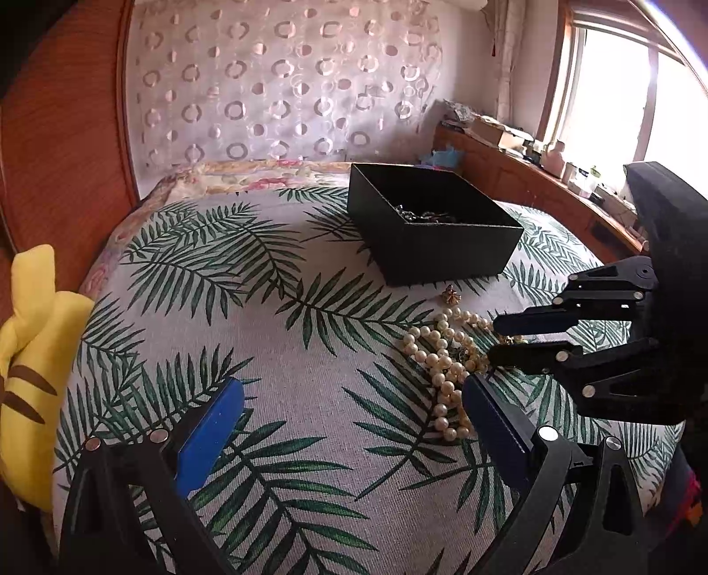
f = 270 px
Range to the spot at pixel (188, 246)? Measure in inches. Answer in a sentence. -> The spot at pixel (188, 246) sits 8.7 in from the camera.
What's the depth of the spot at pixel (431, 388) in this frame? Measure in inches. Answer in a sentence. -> The depth of the spot at pixel (431, 388) is 5.9 in.
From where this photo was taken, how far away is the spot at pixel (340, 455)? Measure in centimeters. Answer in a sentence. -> The distance from the camera to the spot at pixel (340, 455) is 11.8 cm.
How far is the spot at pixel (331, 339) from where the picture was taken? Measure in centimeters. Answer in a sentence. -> Along the camera's viewing axis, the spot at pixel (331, 339) is 16.9 cm out.
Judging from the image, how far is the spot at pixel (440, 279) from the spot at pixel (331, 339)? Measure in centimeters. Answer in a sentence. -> The distance of the spot at pixel (440, 279) from the spot at pixel (331, 339) is about 10.8 cm.
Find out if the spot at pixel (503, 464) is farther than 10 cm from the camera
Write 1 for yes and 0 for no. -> 0
